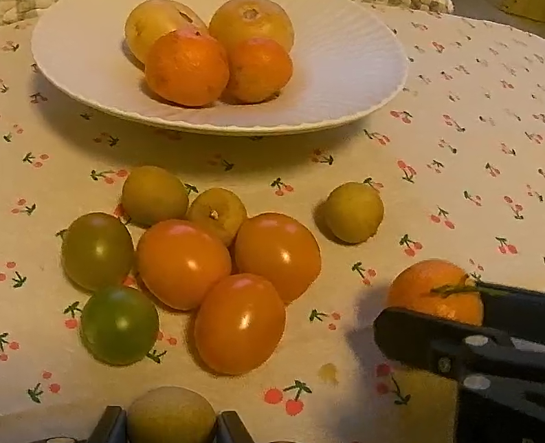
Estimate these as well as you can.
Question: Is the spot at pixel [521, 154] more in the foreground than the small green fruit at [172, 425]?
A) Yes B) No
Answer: B

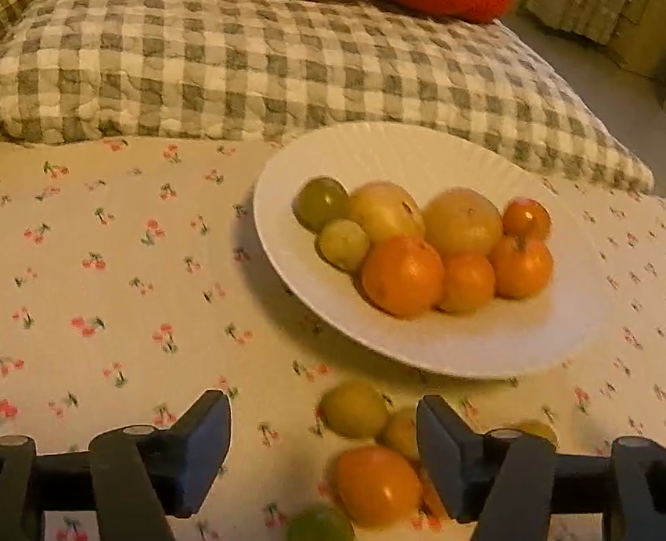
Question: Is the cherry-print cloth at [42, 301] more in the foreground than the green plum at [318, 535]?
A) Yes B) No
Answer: B

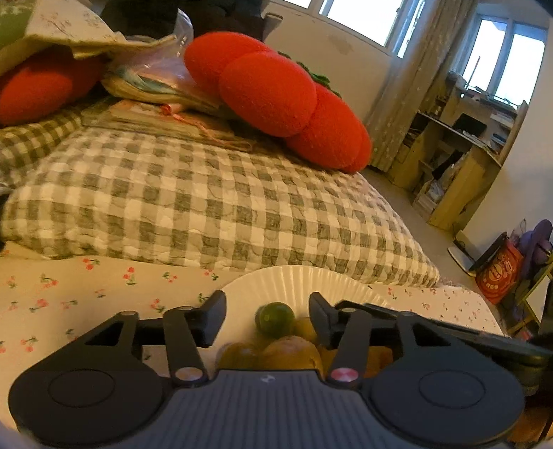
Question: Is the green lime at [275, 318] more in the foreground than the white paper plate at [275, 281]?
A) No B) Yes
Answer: B

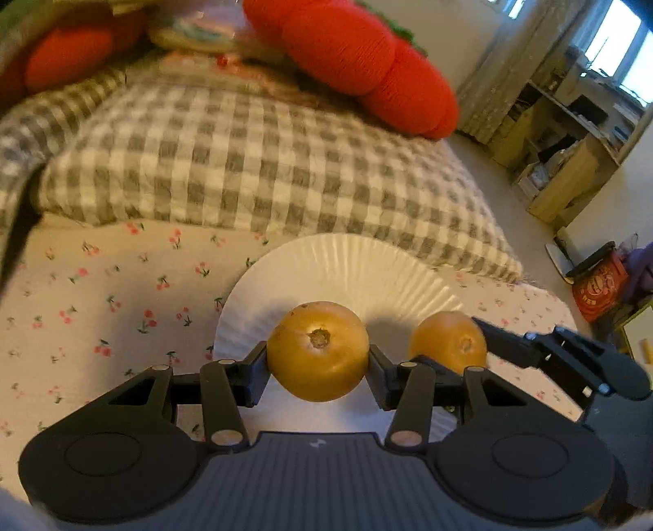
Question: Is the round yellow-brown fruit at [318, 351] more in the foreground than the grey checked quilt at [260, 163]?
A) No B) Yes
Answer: B

